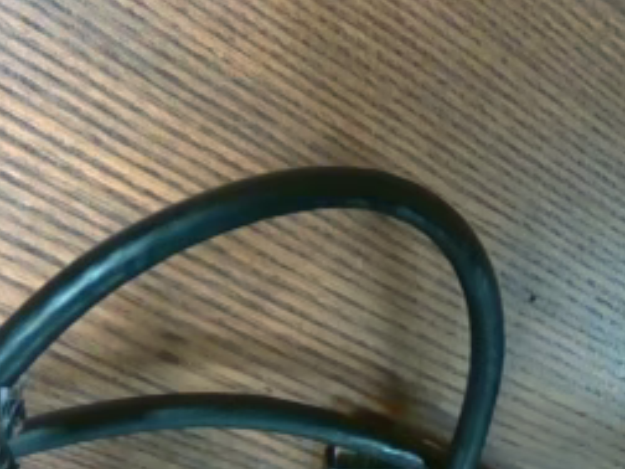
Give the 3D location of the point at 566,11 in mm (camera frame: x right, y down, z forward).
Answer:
(43, -37, 129)

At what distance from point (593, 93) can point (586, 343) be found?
50 millimetres

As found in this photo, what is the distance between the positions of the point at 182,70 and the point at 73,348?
51mm

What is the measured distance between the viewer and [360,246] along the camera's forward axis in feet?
0.461

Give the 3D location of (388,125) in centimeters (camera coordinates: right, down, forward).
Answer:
(1.3, -1.8, 13.3)

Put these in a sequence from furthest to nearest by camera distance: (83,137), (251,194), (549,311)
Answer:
(549,311)
(83,137)
(251,194)

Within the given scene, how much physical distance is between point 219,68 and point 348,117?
22 mm

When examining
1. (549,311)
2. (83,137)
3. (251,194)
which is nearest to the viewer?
(251,194)

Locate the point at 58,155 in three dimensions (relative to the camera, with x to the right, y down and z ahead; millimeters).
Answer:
(-38, -12, 130)

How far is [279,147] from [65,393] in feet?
0.184

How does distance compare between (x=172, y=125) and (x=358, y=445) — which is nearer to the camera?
(x=172, y=125)

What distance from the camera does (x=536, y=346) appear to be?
152 mm

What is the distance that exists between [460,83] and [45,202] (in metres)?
0.069

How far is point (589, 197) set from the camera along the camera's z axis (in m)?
0.142

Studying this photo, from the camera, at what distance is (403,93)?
0.131 metres

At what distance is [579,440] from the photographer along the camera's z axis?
161 mm

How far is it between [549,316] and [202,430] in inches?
2.66

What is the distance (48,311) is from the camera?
0.335 feet

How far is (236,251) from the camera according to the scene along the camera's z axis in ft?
0.453

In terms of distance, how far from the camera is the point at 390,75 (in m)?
0.130

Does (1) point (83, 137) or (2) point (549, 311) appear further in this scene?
(2) point (549, 311)

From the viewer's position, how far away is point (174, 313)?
0.141m

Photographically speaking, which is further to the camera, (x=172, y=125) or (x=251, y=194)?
(x=172, y=125)
